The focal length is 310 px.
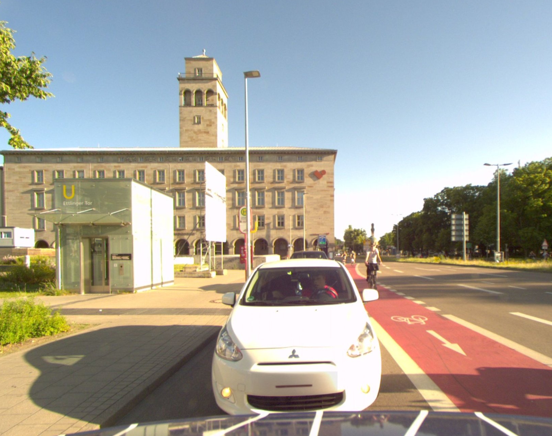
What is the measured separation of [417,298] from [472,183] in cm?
7515

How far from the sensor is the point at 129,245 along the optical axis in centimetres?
1221

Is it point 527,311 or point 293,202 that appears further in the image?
point 293,202

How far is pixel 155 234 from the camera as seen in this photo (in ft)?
45.8

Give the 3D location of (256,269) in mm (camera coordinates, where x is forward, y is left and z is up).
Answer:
(28244, 1516, -4729)

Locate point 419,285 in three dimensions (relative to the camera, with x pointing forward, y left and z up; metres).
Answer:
(13.14, -6.66, -3.08)

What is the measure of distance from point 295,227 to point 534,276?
43113 mm

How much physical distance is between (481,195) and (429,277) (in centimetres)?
6389

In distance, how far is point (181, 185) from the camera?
59.8 meters

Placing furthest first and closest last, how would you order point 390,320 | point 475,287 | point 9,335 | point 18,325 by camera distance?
point 475,287 → point 390,320 → point 18,325 → point 9,335

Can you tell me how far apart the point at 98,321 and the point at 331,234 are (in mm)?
49626

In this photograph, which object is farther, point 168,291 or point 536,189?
point 536,189

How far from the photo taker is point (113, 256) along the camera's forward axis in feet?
40.0

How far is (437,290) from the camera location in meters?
11.4

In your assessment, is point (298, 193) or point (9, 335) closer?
point (9, 335)

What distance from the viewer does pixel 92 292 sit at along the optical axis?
1263cm

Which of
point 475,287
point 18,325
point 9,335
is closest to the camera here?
point 9,335

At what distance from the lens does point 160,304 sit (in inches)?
395

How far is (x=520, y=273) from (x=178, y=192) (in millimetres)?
54025

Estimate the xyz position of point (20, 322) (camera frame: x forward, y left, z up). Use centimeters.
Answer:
(578, 427, -182)

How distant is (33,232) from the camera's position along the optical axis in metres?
53.1

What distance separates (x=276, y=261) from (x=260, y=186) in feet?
83.4

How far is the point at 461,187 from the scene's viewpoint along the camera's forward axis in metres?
70.1
